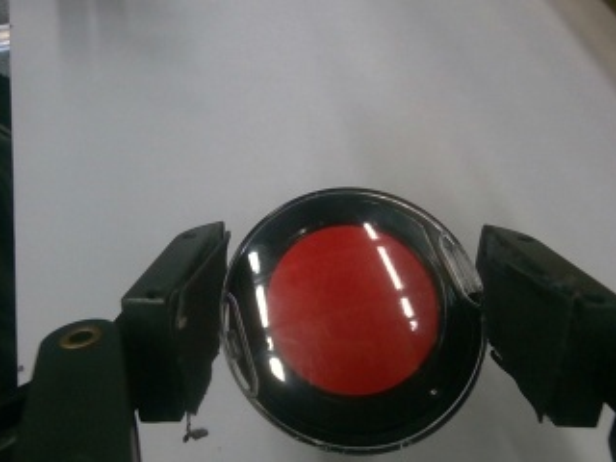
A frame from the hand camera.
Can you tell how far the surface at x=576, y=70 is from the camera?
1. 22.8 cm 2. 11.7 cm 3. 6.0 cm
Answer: 1
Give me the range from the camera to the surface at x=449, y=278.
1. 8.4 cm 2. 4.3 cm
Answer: 1
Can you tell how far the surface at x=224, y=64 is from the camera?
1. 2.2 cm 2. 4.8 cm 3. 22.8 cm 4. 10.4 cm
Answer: 3
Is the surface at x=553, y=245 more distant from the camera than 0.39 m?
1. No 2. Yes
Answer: 1
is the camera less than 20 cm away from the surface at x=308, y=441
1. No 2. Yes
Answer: 2
